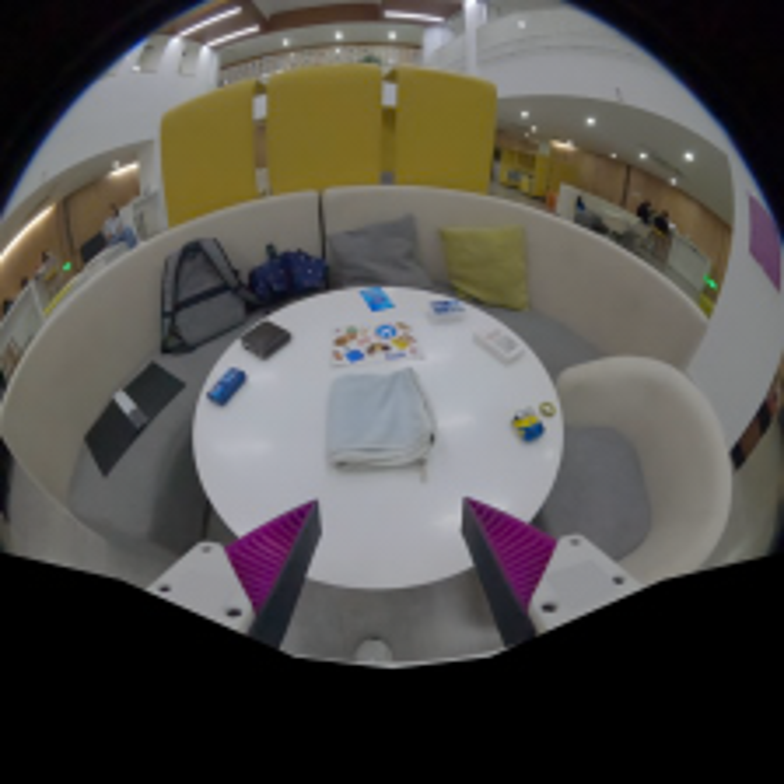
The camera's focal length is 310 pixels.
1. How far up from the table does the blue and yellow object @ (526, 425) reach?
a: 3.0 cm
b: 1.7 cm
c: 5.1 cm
a
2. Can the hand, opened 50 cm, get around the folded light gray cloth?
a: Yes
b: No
a
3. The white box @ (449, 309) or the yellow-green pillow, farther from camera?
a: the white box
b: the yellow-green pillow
b
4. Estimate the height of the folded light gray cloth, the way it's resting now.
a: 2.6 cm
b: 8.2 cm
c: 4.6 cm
c
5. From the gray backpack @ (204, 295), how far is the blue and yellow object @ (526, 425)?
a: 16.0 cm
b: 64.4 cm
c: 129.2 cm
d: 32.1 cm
c
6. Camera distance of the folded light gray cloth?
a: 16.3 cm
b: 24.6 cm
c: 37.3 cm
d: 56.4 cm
d
